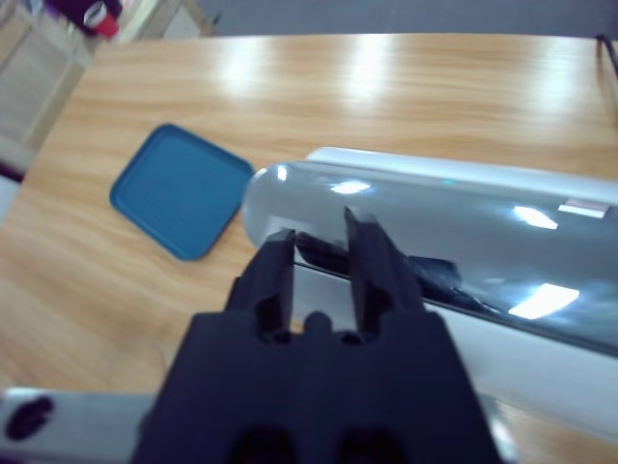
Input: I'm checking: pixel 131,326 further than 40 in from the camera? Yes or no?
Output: no
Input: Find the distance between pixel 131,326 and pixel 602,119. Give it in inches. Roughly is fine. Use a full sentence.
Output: The distance of pixel 131,326 from pixel 602,119 is about 25 in.
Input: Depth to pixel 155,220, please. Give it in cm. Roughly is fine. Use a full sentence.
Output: In this image, the depth of pixel 155,220 is roughly 43 cm.
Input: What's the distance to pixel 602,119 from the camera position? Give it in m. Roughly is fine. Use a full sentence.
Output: The camera is separated from pixel 602,119 by 0.30 m.
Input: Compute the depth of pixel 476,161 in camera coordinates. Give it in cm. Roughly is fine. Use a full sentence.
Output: Pixel 476,161 is at a depth of 33 cm.
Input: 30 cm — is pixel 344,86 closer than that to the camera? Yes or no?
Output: no
